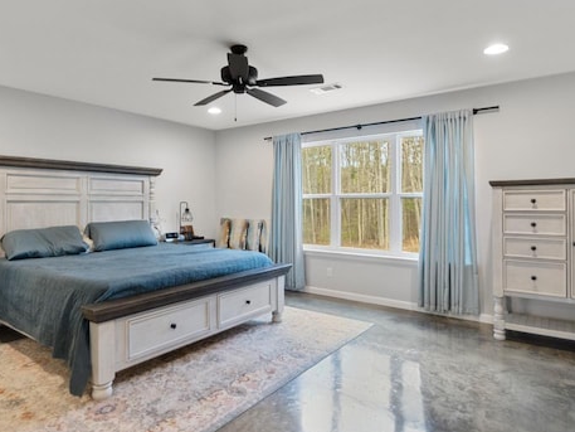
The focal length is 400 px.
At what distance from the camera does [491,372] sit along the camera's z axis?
124 inches

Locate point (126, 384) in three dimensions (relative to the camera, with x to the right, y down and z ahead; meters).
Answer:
(-1.12, 1.16, 2.75)

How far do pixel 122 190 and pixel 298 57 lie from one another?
298cm

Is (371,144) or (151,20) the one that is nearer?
(151,20)

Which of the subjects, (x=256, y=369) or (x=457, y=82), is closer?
(x=256, y=369)

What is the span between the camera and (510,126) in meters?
4.14

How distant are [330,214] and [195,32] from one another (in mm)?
3312

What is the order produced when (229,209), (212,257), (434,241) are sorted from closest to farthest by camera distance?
(212,257) < (434,241) < (229,209)

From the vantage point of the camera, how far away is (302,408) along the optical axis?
100.0 inches

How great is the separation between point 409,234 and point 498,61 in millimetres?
2134

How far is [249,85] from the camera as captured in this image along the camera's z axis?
3.09 m

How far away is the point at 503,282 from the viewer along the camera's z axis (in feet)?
12.5

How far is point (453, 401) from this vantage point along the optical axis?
8.82 feet

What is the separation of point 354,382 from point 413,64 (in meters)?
2.62

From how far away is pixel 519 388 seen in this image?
2887mm

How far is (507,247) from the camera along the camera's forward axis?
3.78 m

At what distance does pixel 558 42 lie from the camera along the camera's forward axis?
308 cm

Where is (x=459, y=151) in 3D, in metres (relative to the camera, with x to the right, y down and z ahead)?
(1.80, -0.68, 4.34)

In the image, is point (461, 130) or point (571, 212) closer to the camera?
point (571, 212)

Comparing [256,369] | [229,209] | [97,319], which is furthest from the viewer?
[229,209]

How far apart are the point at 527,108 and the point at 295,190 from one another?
9.01 ft

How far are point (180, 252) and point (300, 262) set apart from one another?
74.0 inches

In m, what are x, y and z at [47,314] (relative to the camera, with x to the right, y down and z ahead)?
(-1.74, 0.71, 2.80)
